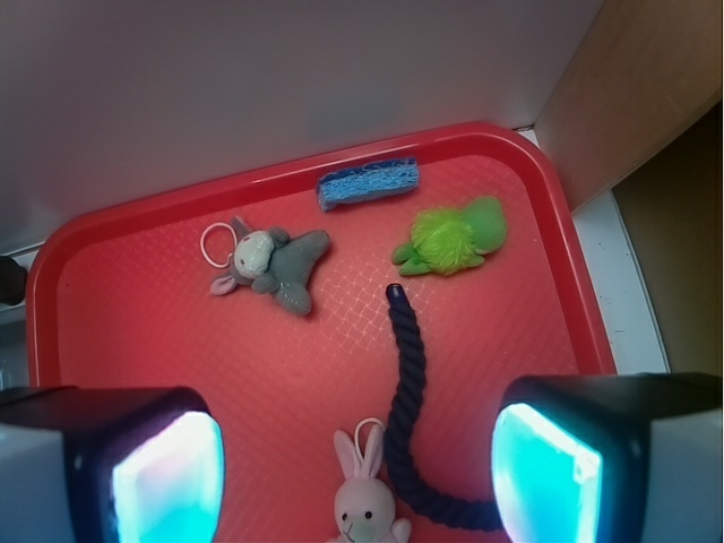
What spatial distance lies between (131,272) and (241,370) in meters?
0.119

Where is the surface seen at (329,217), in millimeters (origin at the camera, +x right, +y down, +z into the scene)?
(-11, -44, 279)

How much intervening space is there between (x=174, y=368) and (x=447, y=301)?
204mm

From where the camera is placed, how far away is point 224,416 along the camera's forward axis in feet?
0.863

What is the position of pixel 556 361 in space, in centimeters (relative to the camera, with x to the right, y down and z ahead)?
(14.5, 5.8, 24.9)

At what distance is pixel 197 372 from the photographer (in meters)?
0.270

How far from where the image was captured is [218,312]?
0.906 ft

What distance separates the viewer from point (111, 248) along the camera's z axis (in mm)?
293

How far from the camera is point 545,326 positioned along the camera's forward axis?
25.3cm

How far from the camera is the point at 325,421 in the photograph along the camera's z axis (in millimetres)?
256

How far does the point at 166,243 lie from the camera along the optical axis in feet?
0.947

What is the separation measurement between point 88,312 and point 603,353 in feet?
1.228

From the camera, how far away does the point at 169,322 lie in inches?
10.96

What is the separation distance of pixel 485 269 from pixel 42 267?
1.117ft

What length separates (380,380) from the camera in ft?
0.842

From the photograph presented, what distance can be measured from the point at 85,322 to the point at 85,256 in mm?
55

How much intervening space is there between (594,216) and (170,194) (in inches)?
12.68

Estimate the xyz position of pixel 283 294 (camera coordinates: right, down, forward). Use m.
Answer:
(-0.042, 0.012, 0.257)
